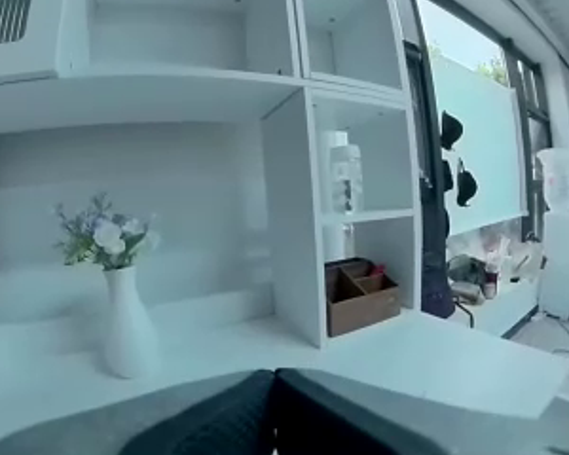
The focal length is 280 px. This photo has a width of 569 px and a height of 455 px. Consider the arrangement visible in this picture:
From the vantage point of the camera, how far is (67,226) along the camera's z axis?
0.385 m

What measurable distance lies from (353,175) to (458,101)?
1.833 metres

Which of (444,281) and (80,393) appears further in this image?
(444,281)

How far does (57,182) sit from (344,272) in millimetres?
715

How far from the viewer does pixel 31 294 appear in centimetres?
54.1

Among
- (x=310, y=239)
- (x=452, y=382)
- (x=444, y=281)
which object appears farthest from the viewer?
(x=444, y=281)

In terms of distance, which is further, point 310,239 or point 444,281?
point 444,281

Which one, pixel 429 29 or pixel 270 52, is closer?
pixel 270 52

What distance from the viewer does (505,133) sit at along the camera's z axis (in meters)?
2.207

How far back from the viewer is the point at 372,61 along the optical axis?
67.0 cm

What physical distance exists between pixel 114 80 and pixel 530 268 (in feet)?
8.616

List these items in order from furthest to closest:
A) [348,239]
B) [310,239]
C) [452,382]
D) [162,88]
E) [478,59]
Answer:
[478,59] > [348,239] > [310,239] > [162,88] > [452,382]

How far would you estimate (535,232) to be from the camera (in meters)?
2.508

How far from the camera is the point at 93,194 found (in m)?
0.606

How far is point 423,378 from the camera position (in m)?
0.404

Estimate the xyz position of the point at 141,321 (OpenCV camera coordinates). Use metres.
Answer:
(-0.255, 0.168, 0.463)

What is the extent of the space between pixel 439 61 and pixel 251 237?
1.902 meters

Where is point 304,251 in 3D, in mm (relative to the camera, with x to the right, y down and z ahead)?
(40, 47, 564)

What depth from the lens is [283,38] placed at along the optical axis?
1.641ft

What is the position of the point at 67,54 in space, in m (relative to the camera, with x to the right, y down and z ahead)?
(-0.339, -0.276, 0.342)

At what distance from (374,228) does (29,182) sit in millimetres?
875

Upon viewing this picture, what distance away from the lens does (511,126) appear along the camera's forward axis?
227.7 centimetres

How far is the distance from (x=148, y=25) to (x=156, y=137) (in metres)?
0.287
